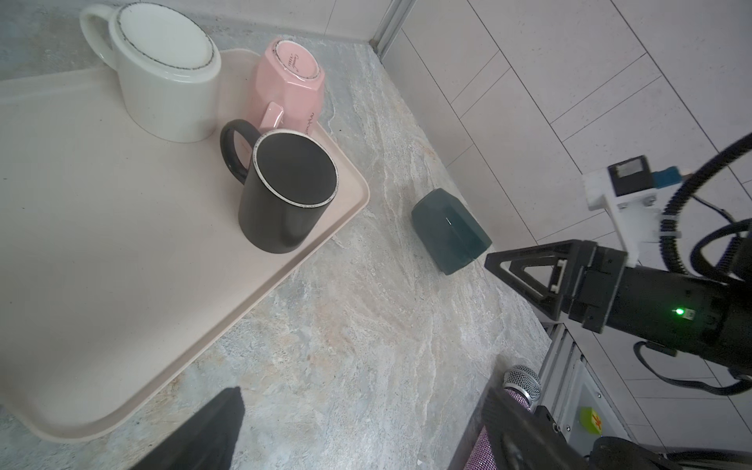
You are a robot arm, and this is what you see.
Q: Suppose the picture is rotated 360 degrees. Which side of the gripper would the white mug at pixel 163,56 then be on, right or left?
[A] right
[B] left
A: [B]
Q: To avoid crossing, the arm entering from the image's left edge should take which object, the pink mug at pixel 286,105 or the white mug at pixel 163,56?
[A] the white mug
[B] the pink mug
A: [A]
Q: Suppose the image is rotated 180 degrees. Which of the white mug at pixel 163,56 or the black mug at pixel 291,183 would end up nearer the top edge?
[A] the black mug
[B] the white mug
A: [A]
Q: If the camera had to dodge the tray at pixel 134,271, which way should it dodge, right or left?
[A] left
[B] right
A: [B]
